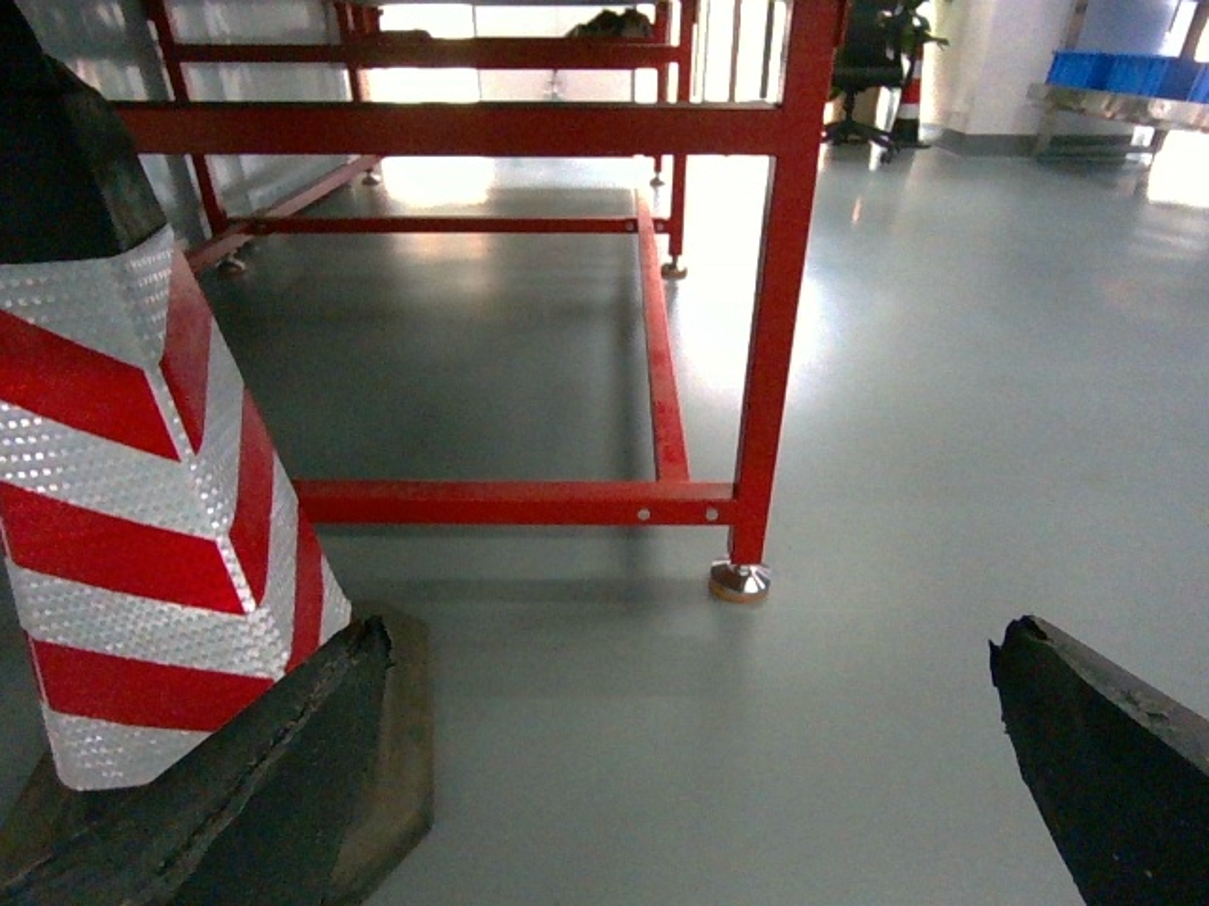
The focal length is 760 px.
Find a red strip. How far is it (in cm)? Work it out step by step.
Location: (51, 376)
Opposite edges: (71, 425), (101, 353)
Size in the image = √((101 - 71)² + (425 - 353)²) = 78 px
Actual size ≈ 4.9 cm
Distance from the camera = focal length · actual size / size in the image = 760 · 4.9 / 78 = 47.7 cm
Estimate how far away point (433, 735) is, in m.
0.785
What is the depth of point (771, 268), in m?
0.743
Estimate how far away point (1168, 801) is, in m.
0.072
